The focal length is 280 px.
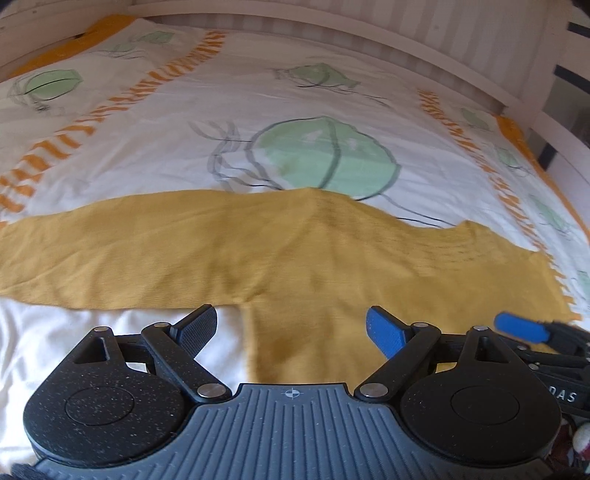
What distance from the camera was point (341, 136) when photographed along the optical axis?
0.460 meters

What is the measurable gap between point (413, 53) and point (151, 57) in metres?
0.966

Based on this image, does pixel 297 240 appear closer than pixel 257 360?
No

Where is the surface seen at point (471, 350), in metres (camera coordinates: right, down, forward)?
(0.059, 0.034, 0.072)

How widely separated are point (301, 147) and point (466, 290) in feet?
1.005

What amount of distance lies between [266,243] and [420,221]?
0.207 metres

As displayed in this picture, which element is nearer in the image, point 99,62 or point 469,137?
point 99,62

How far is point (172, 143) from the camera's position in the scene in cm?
34.7

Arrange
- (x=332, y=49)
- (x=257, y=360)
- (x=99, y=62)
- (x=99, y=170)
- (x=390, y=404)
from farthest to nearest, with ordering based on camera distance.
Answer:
1. (x=332, y=49)
2. (x=99, y=62)
3. (x=99, y=170)
4. (x=257, y=360)
5. (x=390, y=404)

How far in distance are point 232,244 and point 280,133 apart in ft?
0.864

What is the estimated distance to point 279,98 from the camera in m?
0.543

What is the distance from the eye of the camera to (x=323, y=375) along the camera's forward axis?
0.179 meters

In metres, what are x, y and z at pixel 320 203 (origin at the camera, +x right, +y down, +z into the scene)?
(0.033, -0.049, 0.309)

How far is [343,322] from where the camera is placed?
211 mm

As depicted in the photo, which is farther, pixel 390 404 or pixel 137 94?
pixel 137 94

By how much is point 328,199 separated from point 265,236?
0.101 meters

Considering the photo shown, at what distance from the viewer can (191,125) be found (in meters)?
0.392

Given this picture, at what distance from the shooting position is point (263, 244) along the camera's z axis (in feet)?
0.824

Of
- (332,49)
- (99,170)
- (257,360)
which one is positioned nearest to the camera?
(257,360)

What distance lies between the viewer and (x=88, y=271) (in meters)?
0.189

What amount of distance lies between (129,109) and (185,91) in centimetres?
13.9

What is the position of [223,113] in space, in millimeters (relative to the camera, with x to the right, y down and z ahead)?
(-124, -240, 444)

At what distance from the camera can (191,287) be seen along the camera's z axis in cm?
20.5
